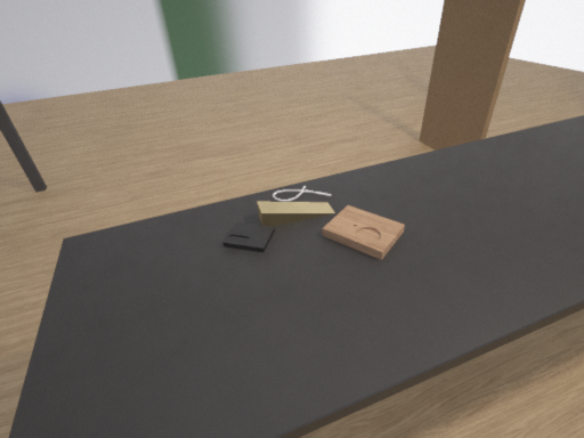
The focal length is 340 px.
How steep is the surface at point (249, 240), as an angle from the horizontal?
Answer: ~4°
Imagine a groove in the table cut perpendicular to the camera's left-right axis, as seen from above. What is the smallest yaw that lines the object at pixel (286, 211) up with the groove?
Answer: ~76°
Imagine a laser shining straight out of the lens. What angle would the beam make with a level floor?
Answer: ~36°
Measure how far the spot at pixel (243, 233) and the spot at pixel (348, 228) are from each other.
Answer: ~226 millimeters
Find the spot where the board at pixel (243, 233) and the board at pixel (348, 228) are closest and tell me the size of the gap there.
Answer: ~107 millimeters
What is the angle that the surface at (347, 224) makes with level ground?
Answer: ~0°
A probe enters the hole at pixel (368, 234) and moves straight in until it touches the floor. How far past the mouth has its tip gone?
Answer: ~6 millimeters
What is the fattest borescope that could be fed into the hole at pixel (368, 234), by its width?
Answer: ~52 millimeters
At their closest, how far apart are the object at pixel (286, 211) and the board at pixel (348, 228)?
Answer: ~21 millimeters
